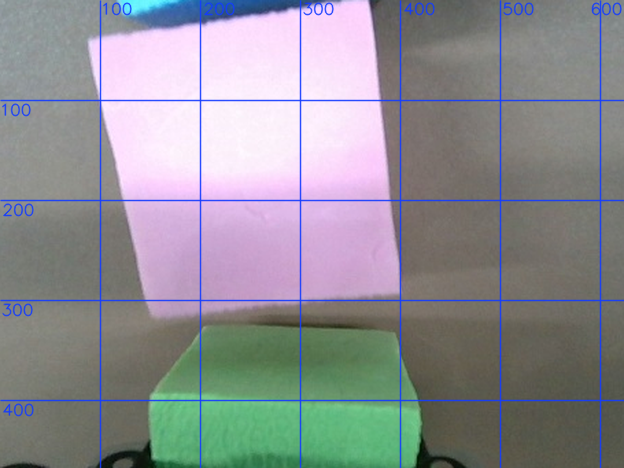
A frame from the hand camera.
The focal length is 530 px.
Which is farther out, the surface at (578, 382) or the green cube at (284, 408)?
surface at (578, 382)
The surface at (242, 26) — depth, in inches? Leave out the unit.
4.3
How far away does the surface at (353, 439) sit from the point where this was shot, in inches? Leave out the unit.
4.5
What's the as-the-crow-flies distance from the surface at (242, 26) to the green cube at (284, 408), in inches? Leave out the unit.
3.2
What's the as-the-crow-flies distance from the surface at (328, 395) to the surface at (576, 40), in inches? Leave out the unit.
4.9
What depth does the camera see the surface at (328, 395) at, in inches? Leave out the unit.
4.6
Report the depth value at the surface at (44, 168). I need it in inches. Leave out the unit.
6.9
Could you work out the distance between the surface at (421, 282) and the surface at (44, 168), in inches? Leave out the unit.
5.1
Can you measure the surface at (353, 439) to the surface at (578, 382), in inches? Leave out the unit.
4.1
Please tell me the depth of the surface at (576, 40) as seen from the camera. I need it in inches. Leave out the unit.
6.0
